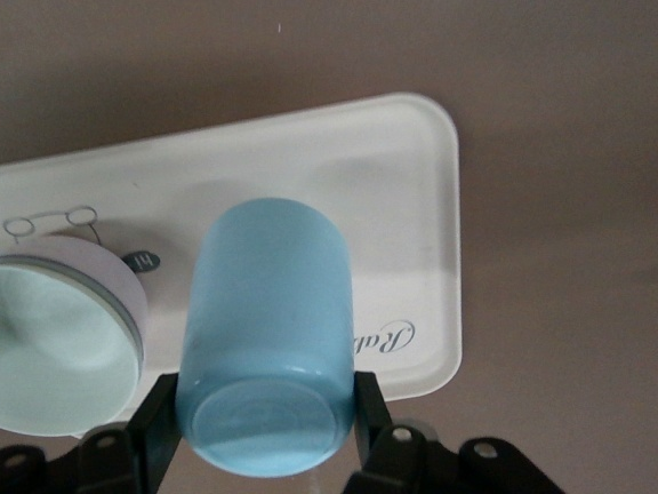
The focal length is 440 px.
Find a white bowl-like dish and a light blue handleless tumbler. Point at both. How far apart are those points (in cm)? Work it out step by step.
White bowl-like dish: at (35, 334), depth ≈ 28.7 cm
Light blue handleless tumbler: at (267, 334), depth ≈ 13.4 cm
Gap across the image ≈ 16.6 cm
Depth gap = 28.7 − 13.4 = 15.3 cm
Straight-line distance = √(gap across the image² + depth gap²) = √(16.6² + 15.3²) = 22.6 cm
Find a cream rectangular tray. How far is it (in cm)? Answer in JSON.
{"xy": [430, 174], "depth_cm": 26.0}
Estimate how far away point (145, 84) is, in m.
0.237
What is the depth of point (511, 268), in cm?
29.3
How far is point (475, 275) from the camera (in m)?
0.294
